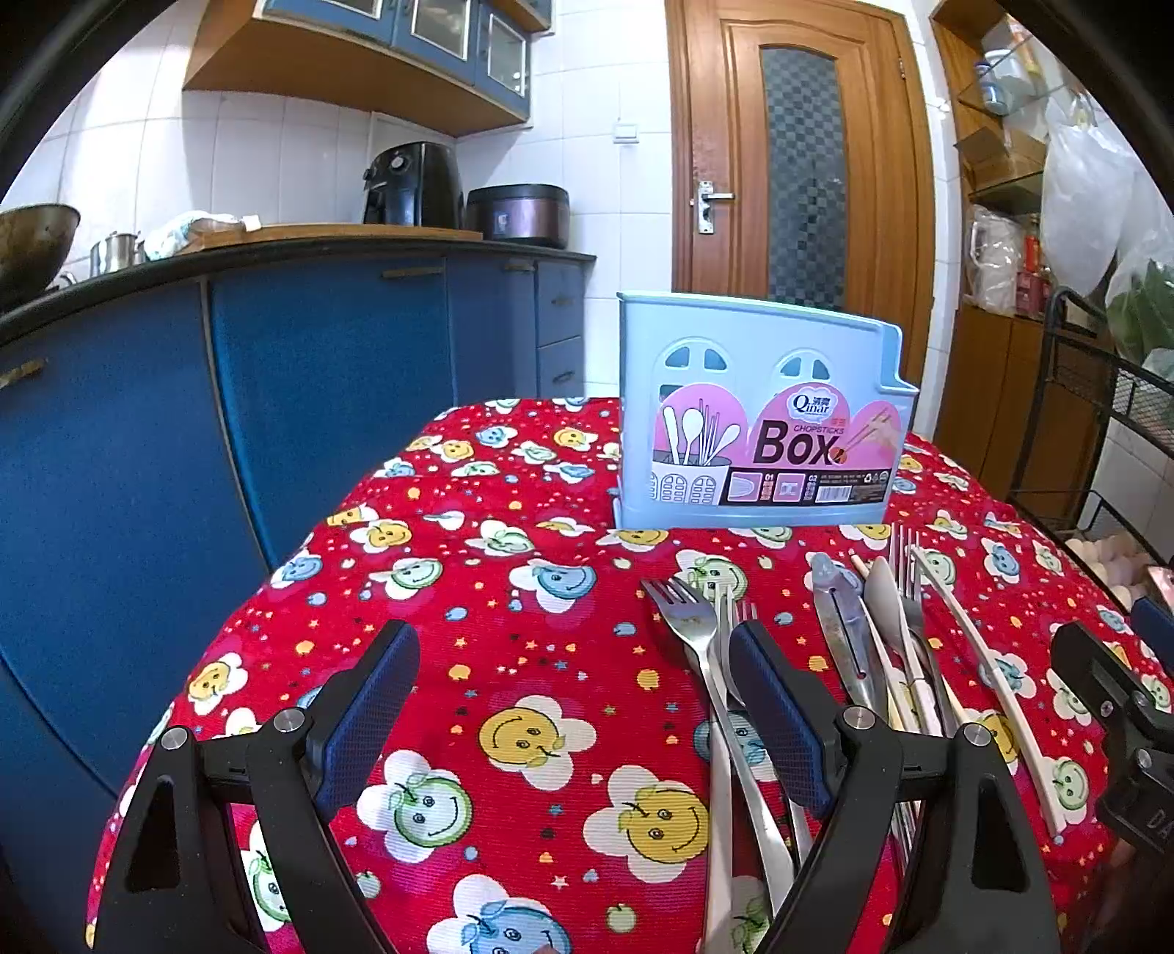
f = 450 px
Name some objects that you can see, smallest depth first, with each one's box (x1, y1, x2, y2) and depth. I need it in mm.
- silver fork: [641, 578, 795, 914], 171 mm
- silver fork: [721, 600, 813, 868], 193 mm
- silver fork: [891, 525, 959, 738], 195 mm
- light blue plastic box: [615, 293, 917, 529], 207 mm
- wooden cutting board: [182, 223, 484, 254], 359 mm
- black air fryer: [363, 142, 463, 229], 776 mm
- rice cooker: [465, 184, 569, 250], 1068 mm

